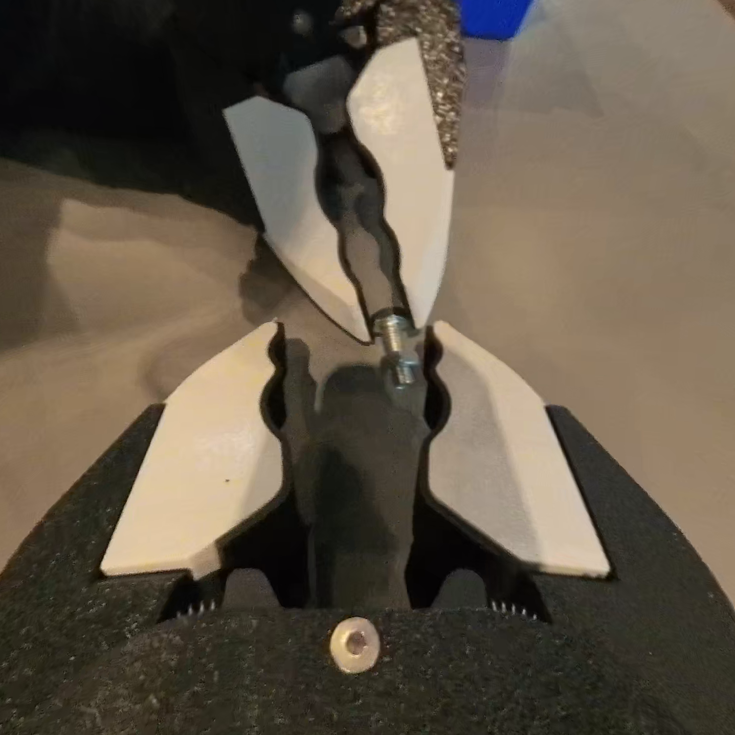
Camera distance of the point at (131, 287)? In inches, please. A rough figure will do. 7 in.
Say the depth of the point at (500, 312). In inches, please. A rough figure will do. 8 in.
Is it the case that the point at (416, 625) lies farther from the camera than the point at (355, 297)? No.
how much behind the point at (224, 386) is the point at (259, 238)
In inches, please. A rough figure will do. 4 in.
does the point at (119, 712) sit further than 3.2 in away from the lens No.
